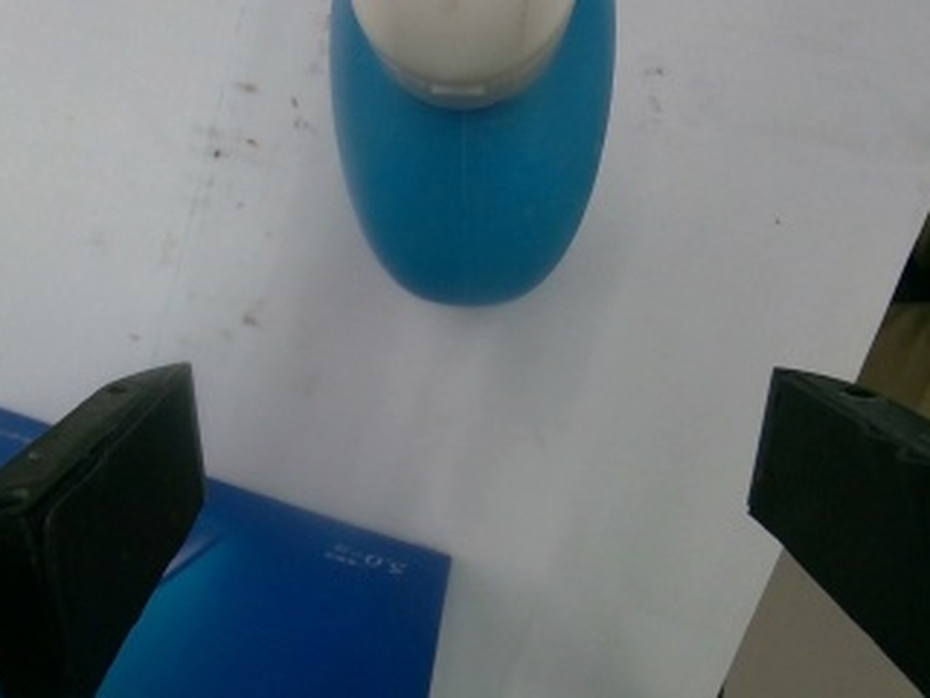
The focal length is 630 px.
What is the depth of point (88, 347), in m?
0.303
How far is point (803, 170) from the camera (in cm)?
25.8
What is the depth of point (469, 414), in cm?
28.5
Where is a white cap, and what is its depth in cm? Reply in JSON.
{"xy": [466, 50], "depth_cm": 8.7}
